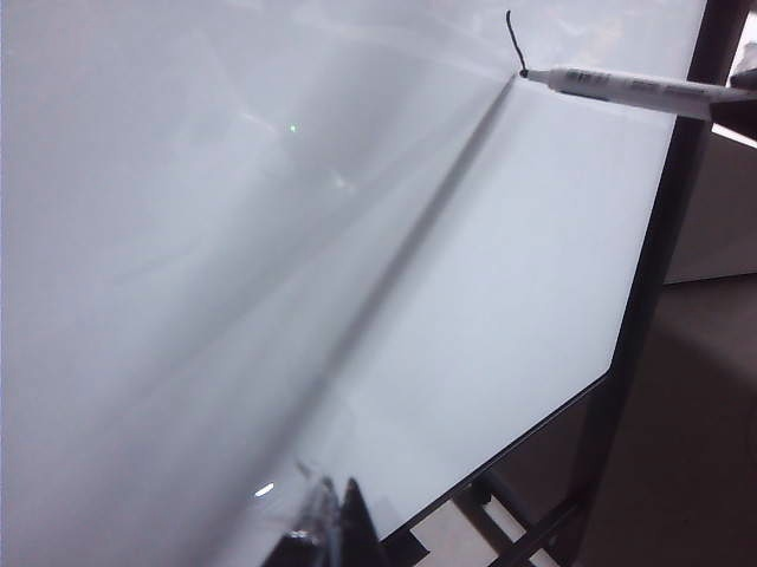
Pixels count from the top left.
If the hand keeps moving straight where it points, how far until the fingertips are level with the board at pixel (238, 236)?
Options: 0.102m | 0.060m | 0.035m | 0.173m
0.173m
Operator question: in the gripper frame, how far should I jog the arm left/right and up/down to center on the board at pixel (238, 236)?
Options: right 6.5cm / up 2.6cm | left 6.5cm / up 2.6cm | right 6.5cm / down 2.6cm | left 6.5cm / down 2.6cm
left 6.5cm / down 2.6cm
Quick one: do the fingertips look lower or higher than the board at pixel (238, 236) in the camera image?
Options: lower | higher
lower
